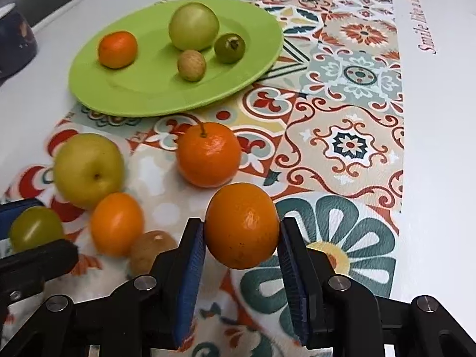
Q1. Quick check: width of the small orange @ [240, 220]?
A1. Approximately 1.1 inches.

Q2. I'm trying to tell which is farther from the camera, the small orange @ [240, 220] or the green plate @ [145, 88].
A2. Looks like the green plate.

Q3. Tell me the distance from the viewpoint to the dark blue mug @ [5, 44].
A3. It's roughly 11.4 inches from the lens.

